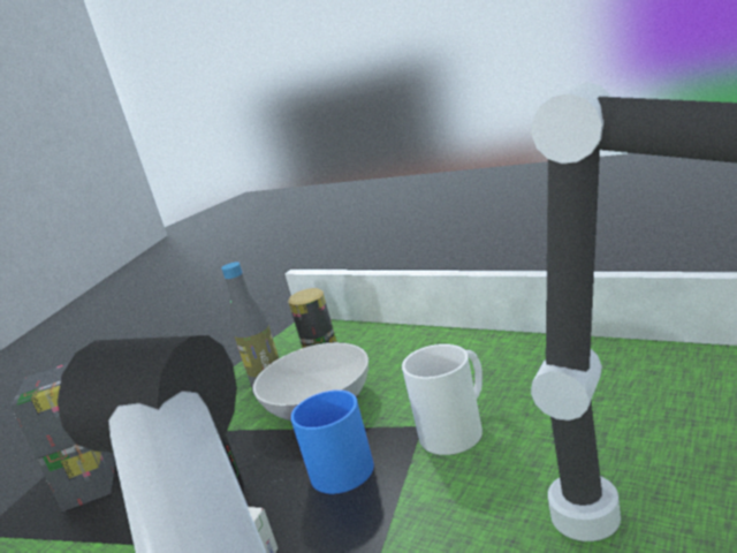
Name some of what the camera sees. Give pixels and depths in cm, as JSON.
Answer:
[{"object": "box", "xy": [53, 446], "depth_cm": 82.9}, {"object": "bottle", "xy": [249, 325], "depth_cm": 99.0}, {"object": "can", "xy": [311, 318], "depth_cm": 108.2}, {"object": "mug", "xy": [334, 444], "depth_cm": 73.7}]

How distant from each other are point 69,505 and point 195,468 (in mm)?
690

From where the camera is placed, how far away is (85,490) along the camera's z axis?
858 millimetres

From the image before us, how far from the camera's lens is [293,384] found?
101.3cm

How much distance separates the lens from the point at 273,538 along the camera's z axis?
0.687 metres

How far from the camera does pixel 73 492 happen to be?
2.800 feet

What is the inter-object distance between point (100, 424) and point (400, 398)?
62.9 centimetres

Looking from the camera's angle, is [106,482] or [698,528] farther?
[106,482]

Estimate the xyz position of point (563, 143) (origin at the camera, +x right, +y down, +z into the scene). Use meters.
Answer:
(0.149, -0.101, 0.463)

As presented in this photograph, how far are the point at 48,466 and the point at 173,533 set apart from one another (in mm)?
681

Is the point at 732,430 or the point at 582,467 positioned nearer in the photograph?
the point at 582,467

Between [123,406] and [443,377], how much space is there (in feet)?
1.534

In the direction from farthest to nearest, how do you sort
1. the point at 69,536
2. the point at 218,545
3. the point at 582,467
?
the point at 69,536 → the point at 582,467 → the point at 218,545

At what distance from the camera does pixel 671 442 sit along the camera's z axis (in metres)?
0.709

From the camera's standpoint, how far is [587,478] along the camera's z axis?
1.944 feet

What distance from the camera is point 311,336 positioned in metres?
1.094

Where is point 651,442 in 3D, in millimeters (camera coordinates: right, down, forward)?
(333, 196, 717)

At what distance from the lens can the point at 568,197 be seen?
1.597 ft
